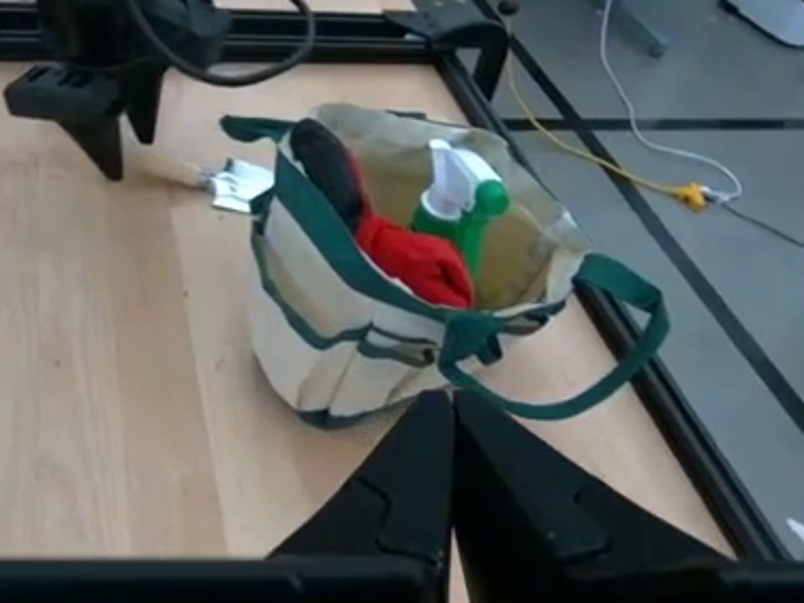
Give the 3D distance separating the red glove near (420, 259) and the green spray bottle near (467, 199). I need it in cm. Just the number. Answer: 5.3
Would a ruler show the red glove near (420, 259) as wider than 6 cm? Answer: No
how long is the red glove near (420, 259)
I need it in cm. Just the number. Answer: 7.0
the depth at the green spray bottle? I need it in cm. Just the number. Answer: 37.1
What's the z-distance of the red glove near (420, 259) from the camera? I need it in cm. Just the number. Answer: 34.0
